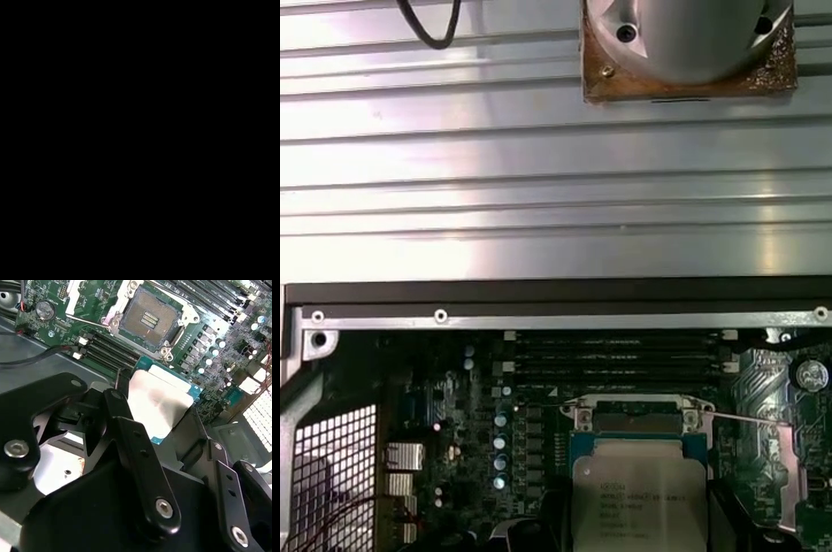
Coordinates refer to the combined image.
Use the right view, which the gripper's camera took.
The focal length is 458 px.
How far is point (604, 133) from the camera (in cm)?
34.6
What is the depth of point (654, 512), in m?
0.141
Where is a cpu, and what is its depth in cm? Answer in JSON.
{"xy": [639, 496], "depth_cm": 14.4}
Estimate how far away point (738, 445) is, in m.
0.297
